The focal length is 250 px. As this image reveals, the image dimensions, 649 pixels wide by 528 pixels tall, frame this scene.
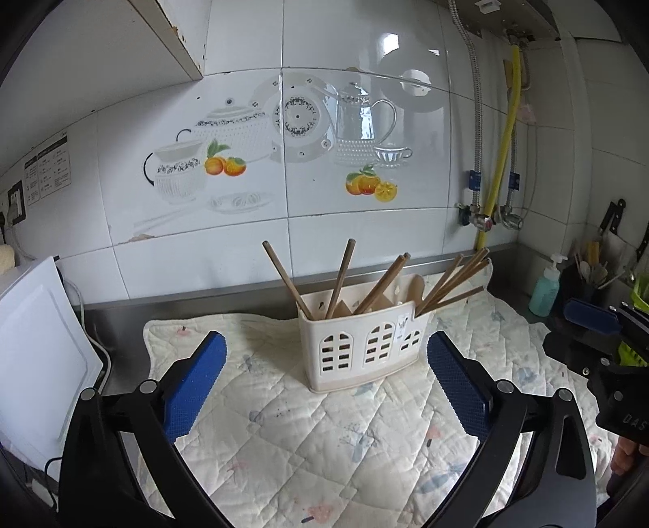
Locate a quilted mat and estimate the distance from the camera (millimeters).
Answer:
(333, 439), 264 millimeters

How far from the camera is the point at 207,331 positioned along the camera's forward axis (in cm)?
39.3

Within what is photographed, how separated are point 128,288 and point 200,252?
0.176m

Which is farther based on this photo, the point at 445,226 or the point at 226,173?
the point at 445,226

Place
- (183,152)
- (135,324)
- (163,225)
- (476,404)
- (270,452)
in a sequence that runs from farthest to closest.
(135,324) → (163,225) → (183,152) → (270,452) → (476,404)

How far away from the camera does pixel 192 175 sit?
1.081 ft

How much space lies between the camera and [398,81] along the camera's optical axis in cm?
35.0

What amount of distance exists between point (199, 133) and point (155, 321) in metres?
0.325

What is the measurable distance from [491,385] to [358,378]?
1.020 ft

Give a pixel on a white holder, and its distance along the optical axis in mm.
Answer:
[361,349], 321 mm

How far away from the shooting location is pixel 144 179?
0.998ft

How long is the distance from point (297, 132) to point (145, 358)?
513 millimetres

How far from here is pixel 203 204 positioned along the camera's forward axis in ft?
1.159

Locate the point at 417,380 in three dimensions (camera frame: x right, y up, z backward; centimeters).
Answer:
(14.5, -18.7, -34.7)

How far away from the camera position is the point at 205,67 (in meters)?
0.263

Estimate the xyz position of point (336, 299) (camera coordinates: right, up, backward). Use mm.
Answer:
(14, -50, -337)

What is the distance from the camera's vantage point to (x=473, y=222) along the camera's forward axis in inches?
18.23

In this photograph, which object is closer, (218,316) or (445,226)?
(218,316)

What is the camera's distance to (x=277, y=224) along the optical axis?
0.401 metres
